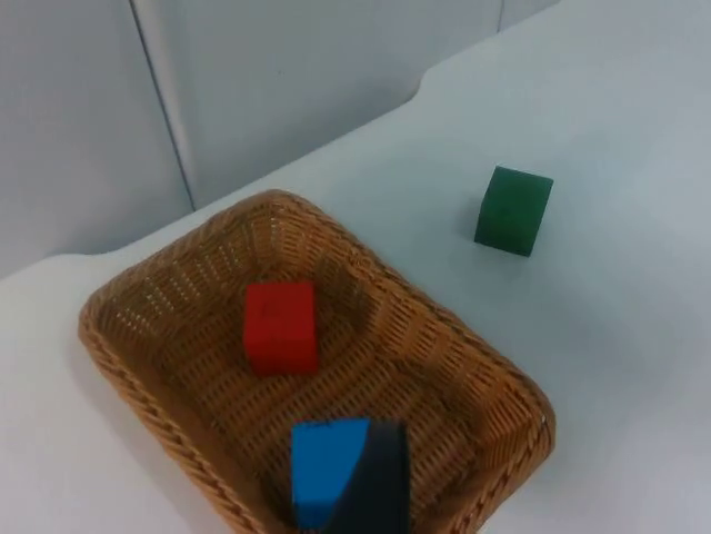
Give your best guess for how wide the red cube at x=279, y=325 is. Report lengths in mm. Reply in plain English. That'd be about 49 millimeters.
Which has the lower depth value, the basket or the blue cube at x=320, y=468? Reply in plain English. the blue cube
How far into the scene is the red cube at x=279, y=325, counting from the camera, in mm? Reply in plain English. Depth: 466 millimeters.
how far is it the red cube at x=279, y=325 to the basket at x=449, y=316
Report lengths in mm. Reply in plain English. About 117 millimeters, straight-line.
